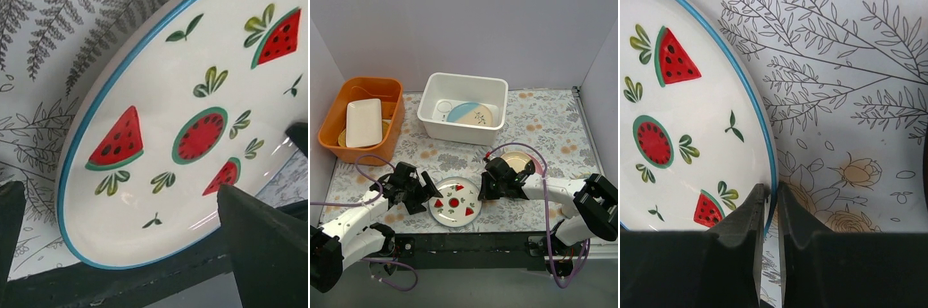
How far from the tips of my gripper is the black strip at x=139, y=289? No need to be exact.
22 cm
